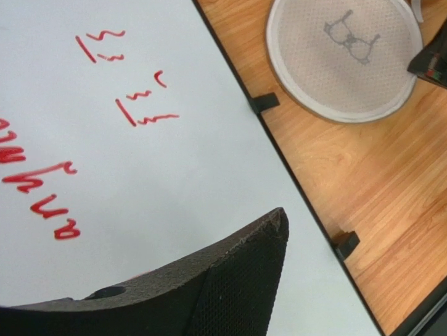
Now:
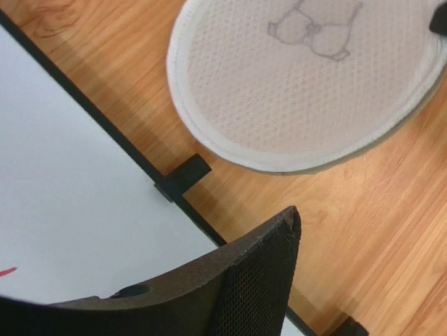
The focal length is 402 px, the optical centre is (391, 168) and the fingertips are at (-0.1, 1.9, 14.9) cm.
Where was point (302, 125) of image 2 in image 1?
[339, 93]
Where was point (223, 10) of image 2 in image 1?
[299, 8]
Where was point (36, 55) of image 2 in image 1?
[200, 12]
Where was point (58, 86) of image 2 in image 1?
[208, 32]
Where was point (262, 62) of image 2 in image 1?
[320, 47]
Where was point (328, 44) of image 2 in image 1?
[358, 52]
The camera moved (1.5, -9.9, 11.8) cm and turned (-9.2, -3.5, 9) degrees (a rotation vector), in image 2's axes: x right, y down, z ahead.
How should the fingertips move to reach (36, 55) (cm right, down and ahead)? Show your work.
Same point in image 1: (200, 12)
Lens distortion: small
Without the rotation = (200, 12) rotated by (9.2, 3.5, -9) degrees = (189, -29)
Shift in x = 189 - 36 = 153 px
Pixels from centre = 189 - 391 = -202 px
Depth = (focal length * move right - pixels from centre * move ahead) / shift = (402 * 1.5 - (-202) * 11.8) / 153 = (603 - (-2383.6)) / 153 = 2986.6 / 153 = 19.5 cm
Right of the camera ~ -17.5 cm
Down from the camera ~ -5.6 cm
Offset = (right, down, depth) - fingertips = (-17.5, -5.6, 19.5) - (-0.1, 1.9, 14.9) = (-17.4, -7.5, 4.6) cm
Between the fingers? no
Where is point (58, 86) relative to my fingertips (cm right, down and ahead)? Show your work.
Same point in image 1: (208, 32)
Lens distortion: small
Without the rotation = (208, 32) rotated by (9.2, 3.5, -9) degrees = (202, -9)
Shift in x = 202 - 58 = 144 px
Pixels from centre = 202 - 391 = -189 px
Depth = (focal length * move right - pixels from centre * move ahead) / shift = (402 * 1.5 - (-189) * 11.8) / 144 = (603 - (-2230.2)) / 144 = 2833.2 / 144 = 19.7 cm
Right of the camera ~ -16.6 cm
Down from the camera ~ -4.1 cm
Offset = (right, down, depth) - fingertips = (-16.6, -4.1, 19.7) - (-0.1, 1.9, 14.9) = (-16.5, -6.0, 4.8) cm
Between the fingers? no
